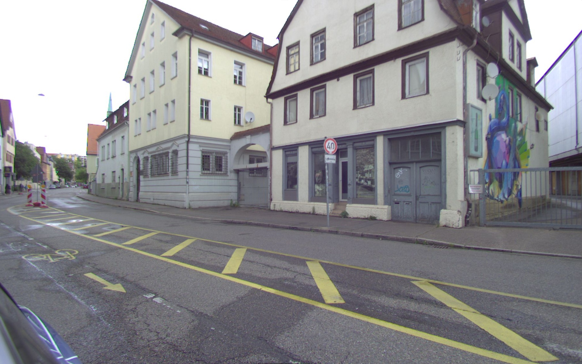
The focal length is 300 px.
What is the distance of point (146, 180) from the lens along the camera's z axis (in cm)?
2420

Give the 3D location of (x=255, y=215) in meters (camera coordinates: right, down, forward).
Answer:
(-1.58, 1.70, 15.53)

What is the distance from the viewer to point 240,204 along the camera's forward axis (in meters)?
21.6

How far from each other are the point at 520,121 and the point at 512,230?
9149 millimetres

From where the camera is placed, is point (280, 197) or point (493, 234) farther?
point (280, 197)

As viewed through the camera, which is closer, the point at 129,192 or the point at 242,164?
the point at 242,164

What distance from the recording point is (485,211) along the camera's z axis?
1057cm

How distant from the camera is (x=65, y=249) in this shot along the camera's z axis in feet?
23.0

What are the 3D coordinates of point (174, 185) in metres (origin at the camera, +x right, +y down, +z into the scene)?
(-7.42, 0.29, 20.08)

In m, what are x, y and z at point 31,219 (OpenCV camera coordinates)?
(-11.51, 1.70, 13.66)

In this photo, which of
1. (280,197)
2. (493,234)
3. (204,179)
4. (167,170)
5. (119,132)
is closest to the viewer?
(493,234)

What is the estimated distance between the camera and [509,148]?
569 inches

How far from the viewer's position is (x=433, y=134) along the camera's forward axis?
37.1 feet

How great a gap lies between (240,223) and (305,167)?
471 cm

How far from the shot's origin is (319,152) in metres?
15.3

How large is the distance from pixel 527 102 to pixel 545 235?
12.0m

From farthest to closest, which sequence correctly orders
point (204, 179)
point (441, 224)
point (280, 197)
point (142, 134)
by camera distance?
point (142, 134), point (204, 179), point (280, 197), point (441, 224)

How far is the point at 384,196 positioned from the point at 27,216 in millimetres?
17304

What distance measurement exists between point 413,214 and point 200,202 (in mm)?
13025

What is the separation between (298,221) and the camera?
42.2 feet

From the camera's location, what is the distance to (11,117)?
49.1 m

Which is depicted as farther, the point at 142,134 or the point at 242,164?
the point at 142,134

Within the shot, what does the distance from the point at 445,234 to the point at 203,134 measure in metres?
15.2
